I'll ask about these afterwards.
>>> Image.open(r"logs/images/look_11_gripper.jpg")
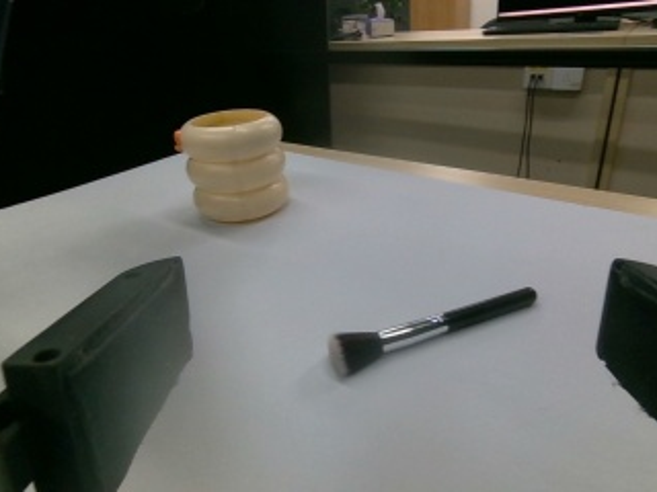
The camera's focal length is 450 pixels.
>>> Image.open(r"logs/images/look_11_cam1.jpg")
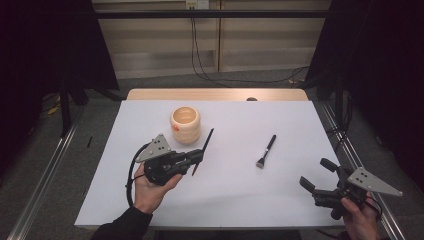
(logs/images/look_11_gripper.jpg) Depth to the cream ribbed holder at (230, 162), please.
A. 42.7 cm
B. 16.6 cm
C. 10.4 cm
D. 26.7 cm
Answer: A
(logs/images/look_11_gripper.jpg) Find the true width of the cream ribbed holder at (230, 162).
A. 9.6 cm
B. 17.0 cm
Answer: A
